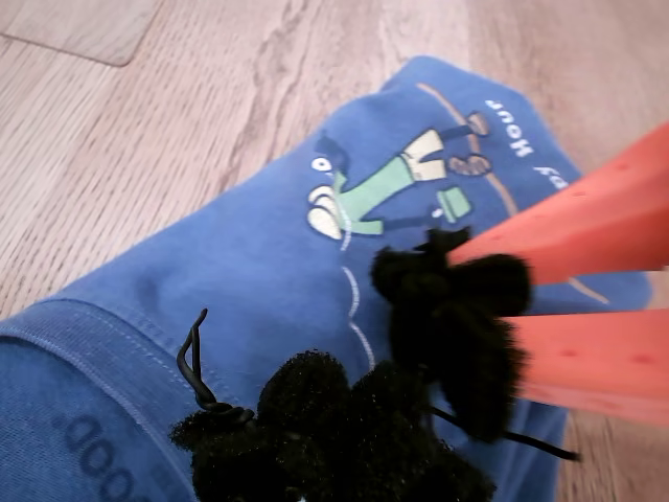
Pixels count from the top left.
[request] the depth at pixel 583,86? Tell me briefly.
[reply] It's about 0.280 m away.
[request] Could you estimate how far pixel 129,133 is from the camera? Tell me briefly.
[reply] Approximately 0.162 m.
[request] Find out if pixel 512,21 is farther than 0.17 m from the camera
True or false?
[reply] true
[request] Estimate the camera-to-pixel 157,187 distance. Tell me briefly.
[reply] That's 0.154 m.
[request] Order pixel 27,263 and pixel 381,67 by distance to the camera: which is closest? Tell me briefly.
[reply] The closer one is pixel 27,263.
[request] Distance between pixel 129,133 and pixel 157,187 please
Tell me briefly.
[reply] 0.031 m or so.
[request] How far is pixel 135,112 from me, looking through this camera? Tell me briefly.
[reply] Looks like 0.167 m.
